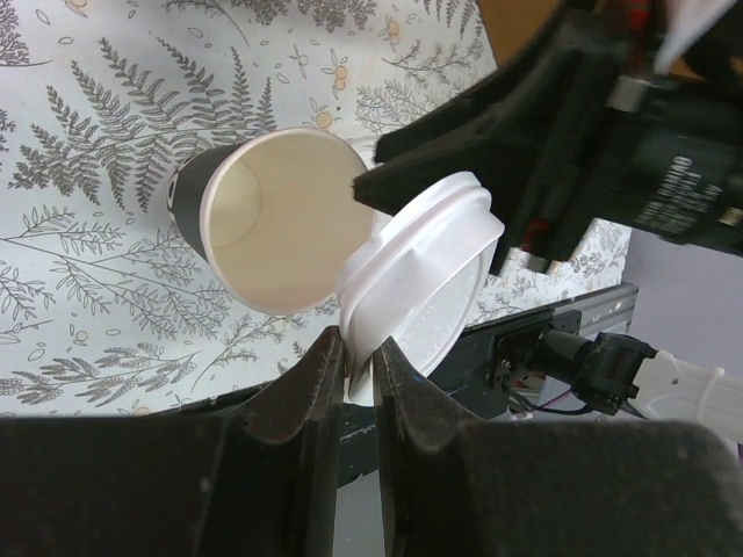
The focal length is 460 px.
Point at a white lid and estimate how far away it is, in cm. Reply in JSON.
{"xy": [411, 283], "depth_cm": 12.1}
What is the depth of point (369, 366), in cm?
13.2
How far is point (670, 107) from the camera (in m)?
0.148
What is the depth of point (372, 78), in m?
0.345
